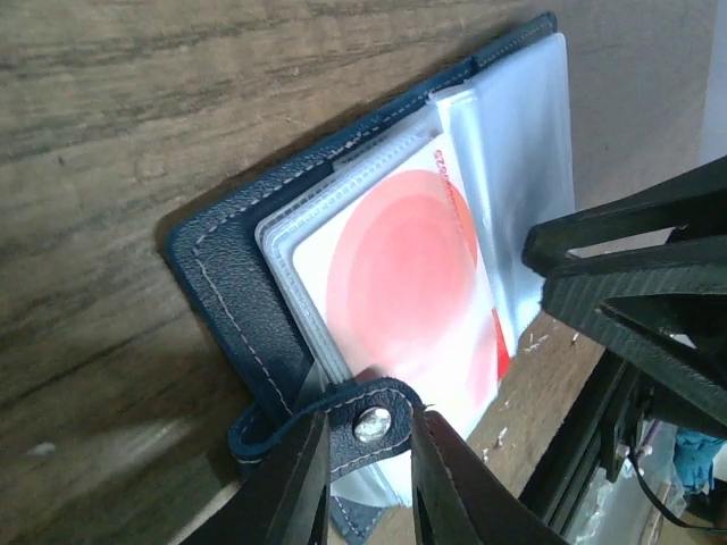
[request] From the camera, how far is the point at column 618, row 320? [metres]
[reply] 0.13 metres
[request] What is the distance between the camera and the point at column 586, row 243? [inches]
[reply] 6 inches
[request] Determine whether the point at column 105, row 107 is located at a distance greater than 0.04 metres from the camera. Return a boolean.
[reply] true
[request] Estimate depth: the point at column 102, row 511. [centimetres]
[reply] 7 centimetres
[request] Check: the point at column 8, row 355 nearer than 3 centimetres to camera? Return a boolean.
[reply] false
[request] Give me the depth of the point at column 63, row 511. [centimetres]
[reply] 7 centimetres
